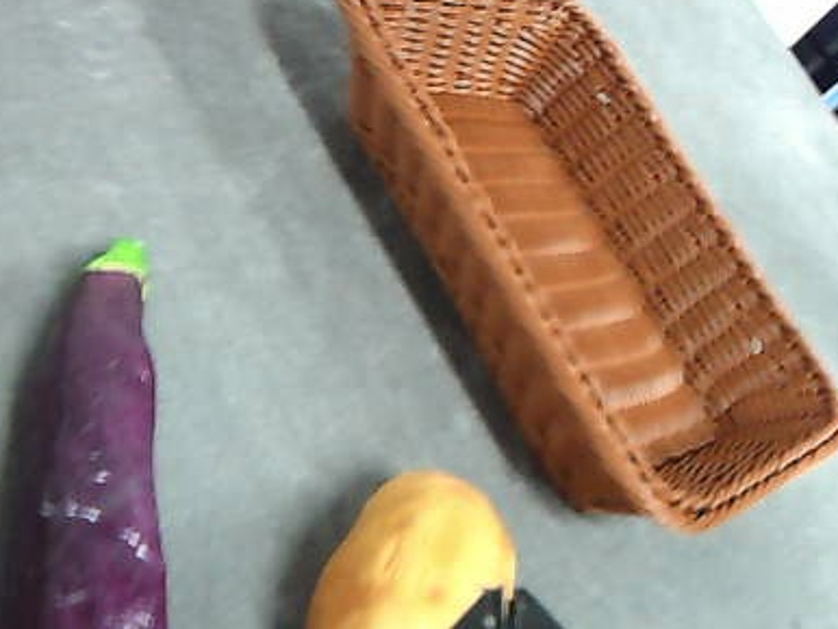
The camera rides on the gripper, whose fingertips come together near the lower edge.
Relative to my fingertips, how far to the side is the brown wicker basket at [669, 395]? Around 8.6 centimetres to the right.
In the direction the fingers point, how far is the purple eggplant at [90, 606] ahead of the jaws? About 9.7 centimetres along the axis.
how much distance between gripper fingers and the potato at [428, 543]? About 17.3 centimetres from the potato at [428, 543].
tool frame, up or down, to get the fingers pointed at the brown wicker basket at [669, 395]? It's down.
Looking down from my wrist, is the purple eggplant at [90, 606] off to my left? yes
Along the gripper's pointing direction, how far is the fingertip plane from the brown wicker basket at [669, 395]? It's 37.0 centimetres.
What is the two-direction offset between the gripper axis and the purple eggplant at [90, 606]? It's 10.2 centimetres to the left and 5.5 centimetres down.
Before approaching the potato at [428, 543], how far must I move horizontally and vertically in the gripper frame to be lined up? To center the potato at [428, 543] on the tool axis, the gripper moves 2.3 centimetres to the left and 6.9 centimetres down.
